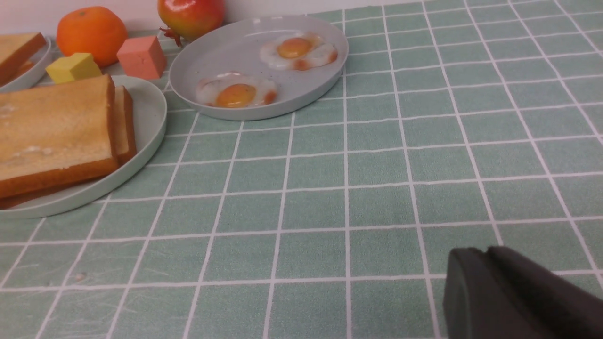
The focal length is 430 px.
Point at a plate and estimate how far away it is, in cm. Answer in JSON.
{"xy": [223, 52], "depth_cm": 50.0}
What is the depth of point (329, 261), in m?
0.278
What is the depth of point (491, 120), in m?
0.356
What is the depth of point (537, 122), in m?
0.346
